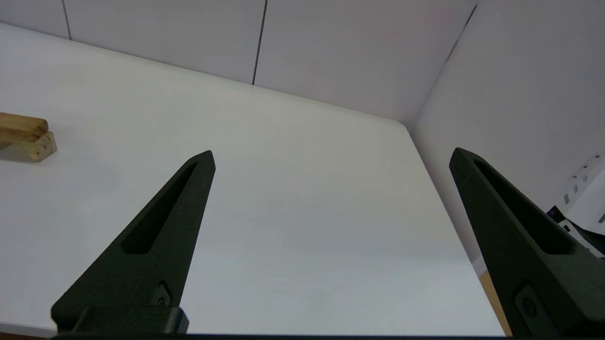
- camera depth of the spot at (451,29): 57.2cm.
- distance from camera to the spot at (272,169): 43.7cm.
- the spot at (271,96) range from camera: 64.8cm.
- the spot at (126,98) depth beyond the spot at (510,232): 40.8cm.
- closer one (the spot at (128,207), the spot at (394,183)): The spot at (128,207).
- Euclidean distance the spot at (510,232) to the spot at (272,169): 36.7cm.
